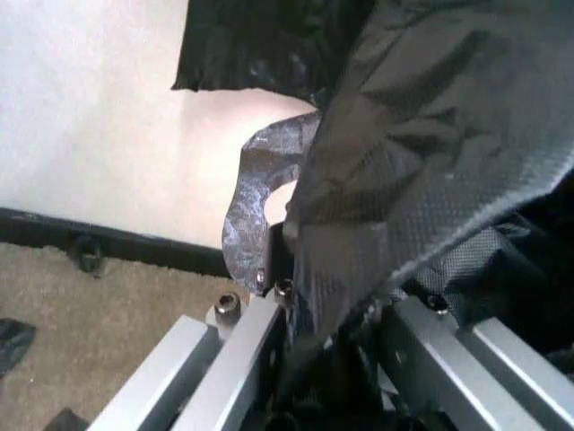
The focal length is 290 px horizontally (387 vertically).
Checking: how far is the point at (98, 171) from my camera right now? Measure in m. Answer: 0.391 metres
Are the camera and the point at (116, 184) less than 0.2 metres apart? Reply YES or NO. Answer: NO
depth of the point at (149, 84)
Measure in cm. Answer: 33.5 centimetres
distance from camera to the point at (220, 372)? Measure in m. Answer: 0.067 metres
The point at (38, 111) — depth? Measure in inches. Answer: 13.1 inches
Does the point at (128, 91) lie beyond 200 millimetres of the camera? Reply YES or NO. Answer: YES
